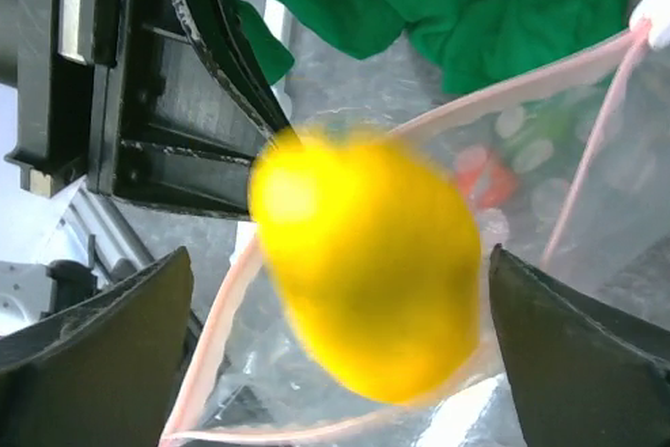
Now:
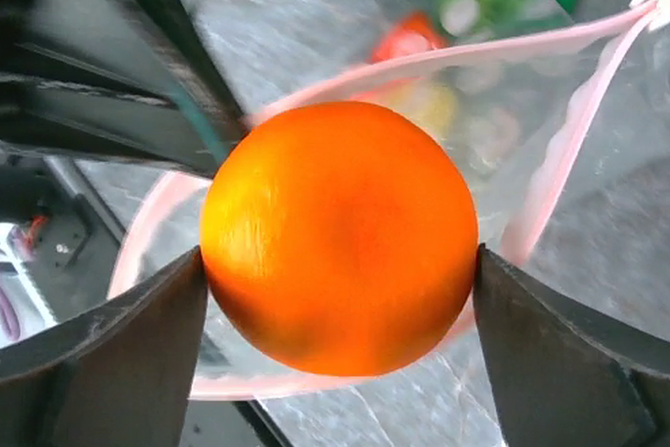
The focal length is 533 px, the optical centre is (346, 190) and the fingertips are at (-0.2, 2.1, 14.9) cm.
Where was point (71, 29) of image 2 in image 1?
[186, 108]
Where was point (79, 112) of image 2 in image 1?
[188, 177]
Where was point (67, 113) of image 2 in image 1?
[179, 179]
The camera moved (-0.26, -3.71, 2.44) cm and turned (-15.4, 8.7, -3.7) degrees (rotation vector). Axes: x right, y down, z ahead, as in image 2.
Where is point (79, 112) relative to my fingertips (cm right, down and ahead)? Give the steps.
In image 1: (188, 177)
Lens distortion: small
Corrected for the turn = (188, 177) rotated by (15.4, -8.7, 3.7) degrees = (91, 9)
Disparity in y = 9 - 112 = -103 px
Pixels from centre = 9 - 190 = -181 px
Depth = (focal length * move down - pixels from centre * move ahead) / disparity = (533 * (-3.71) - (-181) * 2.44) / (-103) = (-1977.43 - (-441.64)) / (-103) = -1535.79 / (-103) = 14.9 cm
Right of the camera = (x - centre x) * depth / focal length = (79 - 346) * 14.9 / 533 = -7.5 cm
Down from the camera = (y - centre y) * depth / focal length = (112 - 190) * 14.9 / 533 = -2.2 cm
From the fingertips = (right, down, depth) - fingertips = (-7.5, -2.2, 14.9) - (-0.2, 2.1, 14.9) = (-7.3, -4.3, 0.0) cm
Between the fingers? no
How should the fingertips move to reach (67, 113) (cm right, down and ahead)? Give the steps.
In image 1: (179, 179)
Lens distortion: small
Corrected for the turn = (179, 179) rotated by (15.4, -8.7, 3.7) degrees = (80, 10)
Disparity in y = 10 - 113 = -103 px
Pixels from centre = 10 - 190 = -180 px
Depth = (focal length * move down - pixels from centre * move ahead) / disparity = (533 * (-3.71) - (-180) * 2.44) / (-103) = (-1977.43 - (-439.2)) / (-103) = -1538.23 / (-103) = 14.9 cm
Right of the camera = (x - centre x) * depth / focal length = (67 - 346) * 14.9 / 533 = -7.8 cm
Down from the camera = (y - centre y) * depth / focal length = (113 - 190) * 14.9 / 533 = -2.2 cm
From the fingertips = (right, down, depth) - fingertips = (-7.8, -2.2, 14.9) - (-0.2, 2.1, 14.9) = (-7.6, -4.3, 0.0) cm
Between the fingers? no
